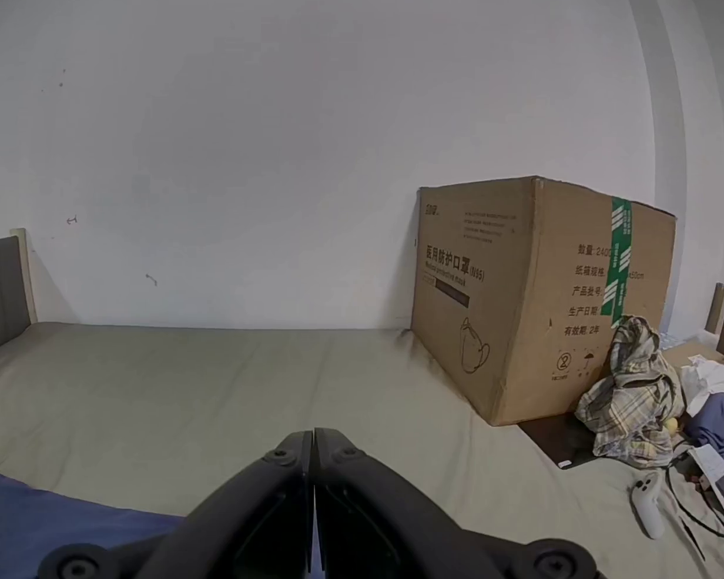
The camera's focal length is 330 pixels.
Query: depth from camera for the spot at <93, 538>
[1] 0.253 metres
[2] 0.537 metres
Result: 1
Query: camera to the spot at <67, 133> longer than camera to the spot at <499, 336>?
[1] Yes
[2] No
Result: 1
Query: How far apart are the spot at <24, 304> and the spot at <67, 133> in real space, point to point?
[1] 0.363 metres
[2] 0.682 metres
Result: 2
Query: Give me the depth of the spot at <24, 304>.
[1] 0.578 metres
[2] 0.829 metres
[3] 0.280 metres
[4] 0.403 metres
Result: 2
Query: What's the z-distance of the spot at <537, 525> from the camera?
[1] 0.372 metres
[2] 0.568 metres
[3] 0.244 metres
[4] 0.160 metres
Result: 1
